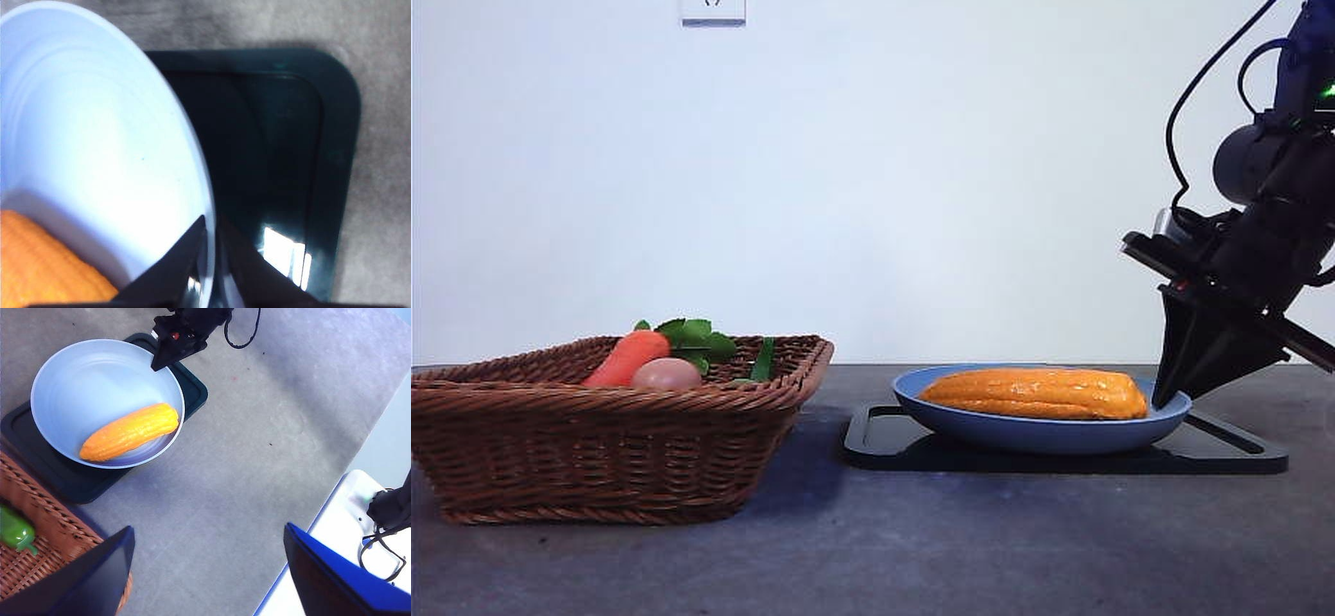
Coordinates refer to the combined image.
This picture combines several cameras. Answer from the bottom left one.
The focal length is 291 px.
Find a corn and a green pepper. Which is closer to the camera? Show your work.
Corn: pixel (128, 431), depth ~ 39.5 cm
Green pepper: pixel (16, 533), depth ~ 31.5 cm
Comparison: 31.5 < 39.5
Closer: green pepper
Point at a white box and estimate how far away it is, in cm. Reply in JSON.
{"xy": [350, 519], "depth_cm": 48.2}
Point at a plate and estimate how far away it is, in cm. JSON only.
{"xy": [96, 379], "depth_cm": 45.0}
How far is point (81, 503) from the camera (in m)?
0.38
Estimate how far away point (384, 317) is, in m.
0.71
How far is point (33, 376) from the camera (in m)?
0.43
